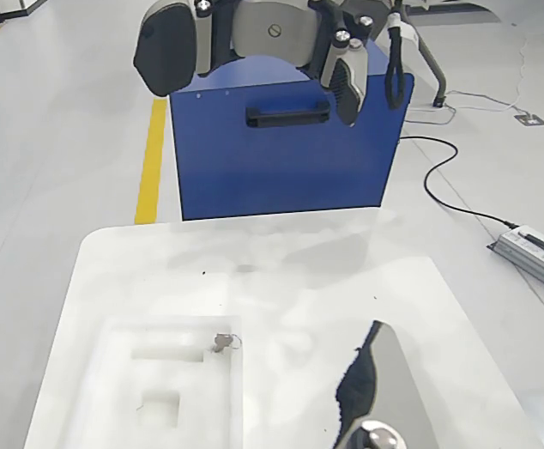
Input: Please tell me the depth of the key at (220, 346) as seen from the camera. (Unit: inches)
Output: It's roughly 21.0 inches from the lens.
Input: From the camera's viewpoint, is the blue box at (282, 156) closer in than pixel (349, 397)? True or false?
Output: false
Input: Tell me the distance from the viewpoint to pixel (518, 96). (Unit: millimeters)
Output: 2920 millimeters, roughly.
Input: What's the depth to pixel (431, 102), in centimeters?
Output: Looks like 281.6 centimeters.
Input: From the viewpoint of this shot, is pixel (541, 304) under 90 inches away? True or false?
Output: true
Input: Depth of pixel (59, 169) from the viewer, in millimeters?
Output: Looks like 2157 millimeters.
